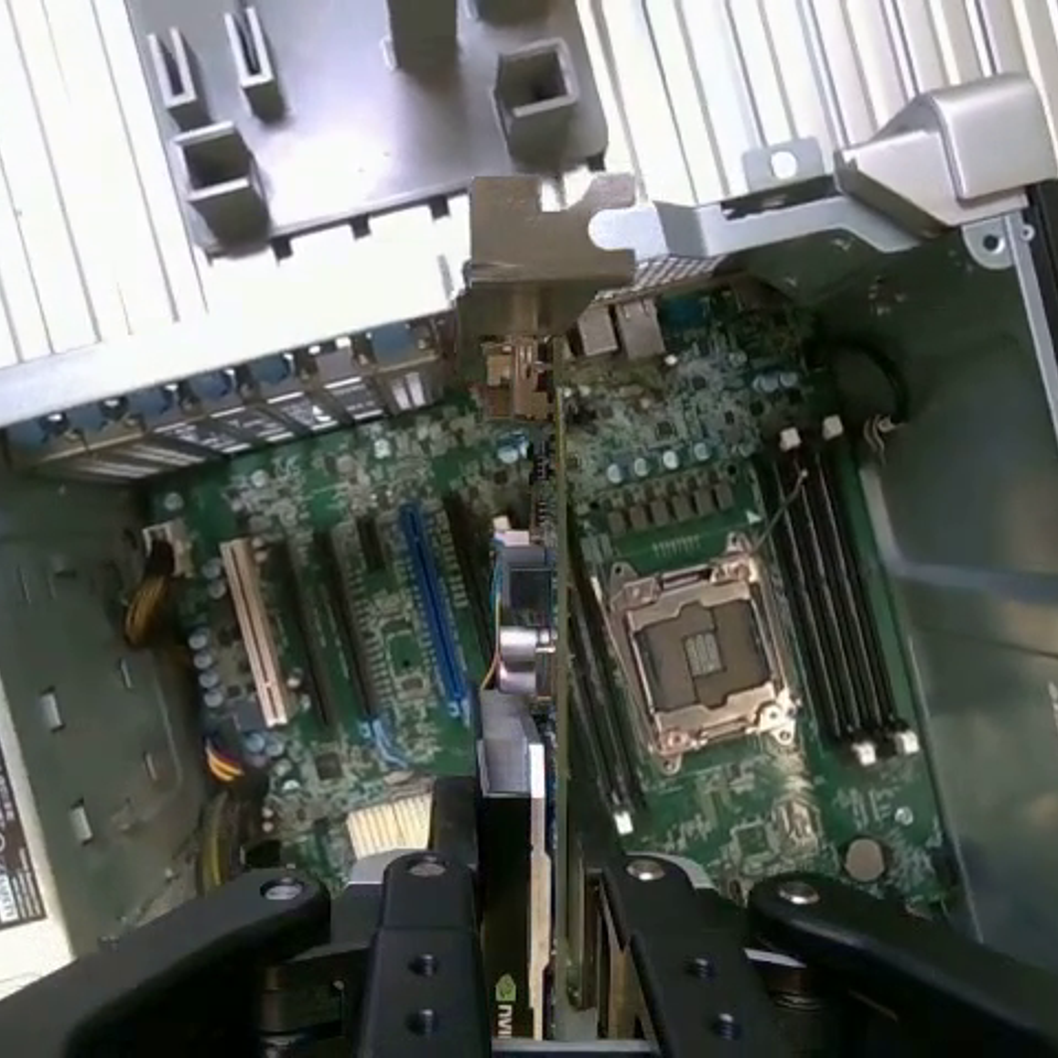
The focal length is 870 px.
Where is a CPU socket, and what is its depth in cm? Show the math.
Position in the image: (697, 633)
Opposite edges: (682, 569), (721, 739)
Size in pixels = √((721 − 682)² + (739 − 569)²) = 174 px
Physical size ≈ 8.1 cm
Distance from the camera = focal length × physical size / size in pixels = 870 × 8.1 / 174 = 40.5 cm
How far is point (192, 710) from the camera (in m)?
0.404
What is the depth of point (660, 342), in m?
0.373
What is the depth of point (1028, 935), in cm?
35.9
